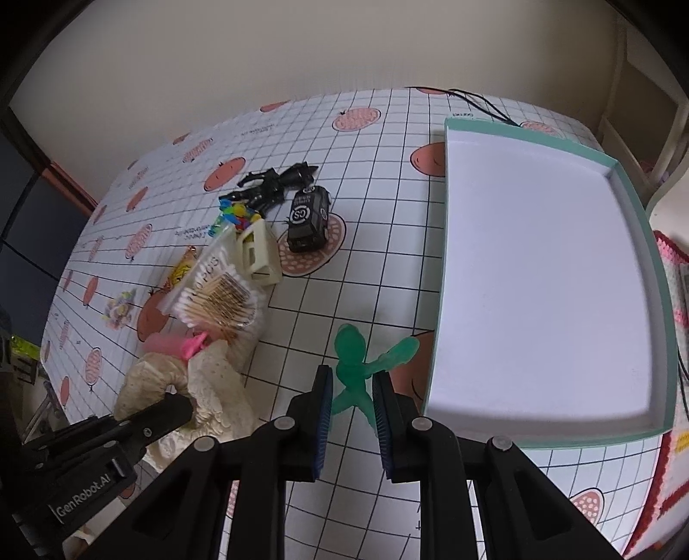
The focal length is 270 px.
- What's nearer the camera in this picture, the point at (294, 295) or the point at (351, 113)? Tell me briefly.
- That's the point at (294, 295).
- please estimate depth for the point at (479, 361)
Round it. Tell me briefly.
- That's 6 in.
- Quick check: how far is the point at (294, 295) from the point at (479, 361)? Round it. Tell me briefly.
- About 6 in apart.
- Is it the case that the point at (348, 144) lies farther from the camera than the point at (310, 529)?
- yes
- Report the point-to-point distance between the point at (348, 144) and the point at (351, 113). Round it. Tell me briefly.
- That's roughly 3 in.
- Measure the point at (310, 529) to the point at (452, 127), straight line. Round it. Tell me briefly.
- I'd say 15 in.
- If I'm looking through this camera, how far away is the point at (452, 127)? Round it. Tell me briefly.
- 9 in, roughly.
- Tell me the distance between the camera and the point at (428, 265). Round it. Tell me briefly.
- Approximately 8 in.
